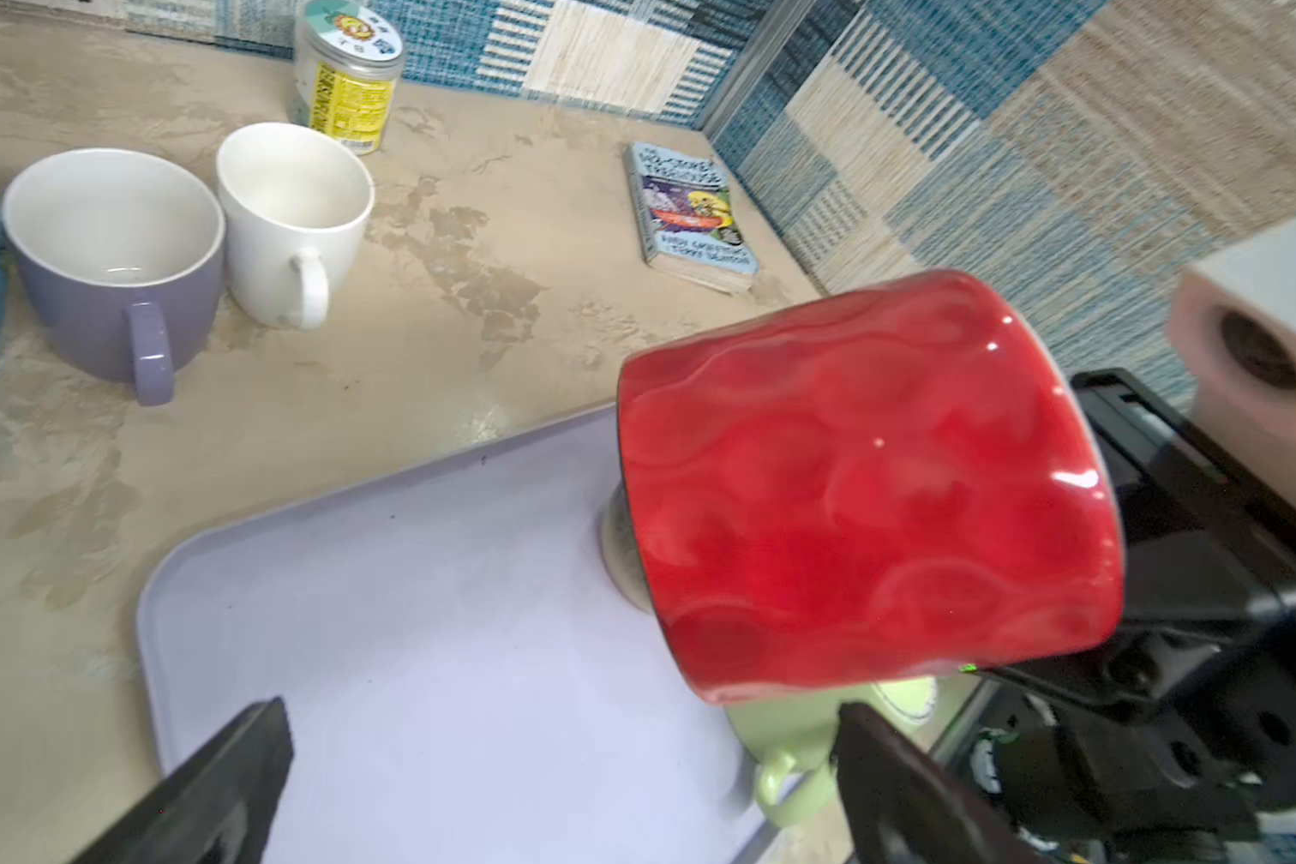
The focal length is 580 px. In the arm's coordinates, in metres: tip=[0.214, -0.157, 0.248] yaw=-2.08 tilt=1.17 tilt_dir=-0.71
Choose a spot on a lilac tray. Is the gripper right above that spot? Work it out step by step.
Lilac tray: pixel (506, 741)
Spot straight below the gripper: (329, 778)
Error right in the image ~ 0.087 m
Error up in the image ~ 0.017 m
Image right, in the arm's axes = (cos(yaw), sin(yaw)) = (cos(-2.08), sin(-2.08)) = (-0.487, -0.873)
Image up, in the arm's axes = (-sin(yaw), cos(yaw)) = (0.873, -0.487)
Move = error right * image right + error up * image up = 0.087 * (-0.487, -0.873) + 0.017 * (0.873, -0.487) = (-0.028, -0.084) m
Target = tip + move = (0.214, -0.157) + (-0.028, -0.084) = (0.186, -0.241) m
Length of the move = sqrt((-0.028)**2 + (-0.084)**2) = 0.089 m
Lined up (within 0.02 m)? 0.089 >= 0.02, so no
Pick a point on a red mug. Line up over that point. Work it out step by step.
Red mug: pixel (866, 480)
Spot straight below the gripper: (329, 778)
Error right in the image ~ 0.052 m
Error up in the image ~ 0.031 m
Image right, in the arm's axes = (cos(yaw), sin(yaw)) = (cos(-2.08), sin(-2.08)) = (-0.487, -0.873)
Image up, in the arm's axes = (-sin(yaw), cos(yaw)) = (0.873, -0.487)
Move = error right * image right + error up * image up = 0.052 * (-0.487, -0.873) + 0.031 * (0.873, -0.487) = (0.002, -0.060) m
Target = tip + move = (0.214, -0.157) + (0.002, -0.060) = (0.216, -0.217) m
Length of the move = sqrt(0.002**2 + (-0.060)**2) = 0.060 m
Lined up to begin with (within 0.02 m)? 0.060 >= 0.02, so no
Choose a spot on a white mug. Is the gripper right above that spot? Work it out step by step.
White mug: pixel (295, 187)
Spot straight below the gripper: (329, 778)
Error right in the image ~ -0.095 m
Error up in the image ~ 0.286 m
Image right, in the arm's axes = (cos(yaw), sin(yaw)) = (cos(-2.08), sin(-2.08)) = (-0.487, -0.873)
Image up, in the arm's axes = (-sin(yaw), cos(yaw)) = (0.873, -0.487)
Move = error right * image right + error up * image up = -0.095 * (-0.487, -0.873) + 0.286 * (0.873, -0.487) = (0.296, -0.056) m
Target = tip + move = (0.214, -0.157) + (0.296, -0.056) = (0.510, -0.213) m
Length of the move = sqrt(0.296**2 + (-0.056)**2) = 0.301 m
Lined up (within 0.02 m)? 0.301 >= 0.02, so no
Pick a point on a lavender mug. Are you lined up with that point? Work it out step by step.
Lavender mug: pixel (111, 219)
Spot straight below the gripper: (329, 778)
Error right in the image ~ -0.176 m
Error up in the image ~ 0.236 m
Image right, in the arm's axes = (cos(yaw), sin(yaw)) = (cos(-2.08), sin(-2.08)) = (-0.487, -0.873)
Image up, in the arm's axes = (-sin(yaw), cos(yaw)) = (0.873, -0.487)
Move = error right * image right + error up * image up = -0.176 * (-0.487, -0.873) + 0.236 * (0.873, -0.487) = (0.292, 0.039) m
Target = tip + move = (0.214, -0.157) + (0.292, 0.039) = (0.506, -0.118) m
Length of the move = sqrt(0.292**2 + 0.039**2) = 0.295 m
Lined up (within 0.02 m)? 0.295 >= 0.02, so no
